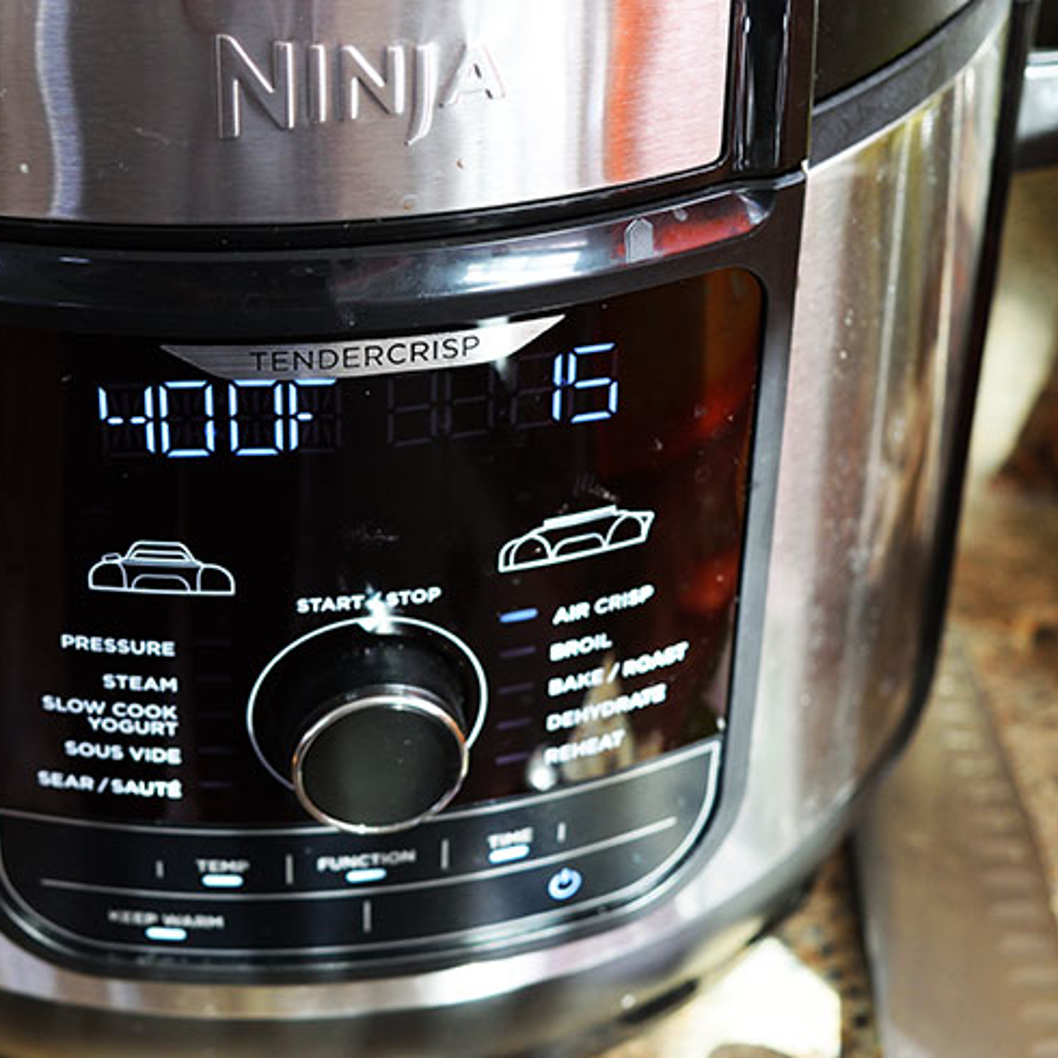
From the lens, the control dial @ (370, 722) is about 59 cm away.
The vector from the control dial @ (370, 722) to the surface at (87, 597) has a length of 6 cm.
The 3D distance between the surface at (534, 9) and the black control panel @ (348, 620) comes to 13 cm.
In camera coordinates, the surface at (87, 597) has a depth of 59 cm.
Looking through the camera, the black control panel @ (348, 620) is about 59 cm away.
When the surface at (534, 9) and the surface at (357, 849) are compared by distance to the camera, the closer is the surface at (534, 9).
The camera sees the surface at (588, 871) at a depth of 65 cm.
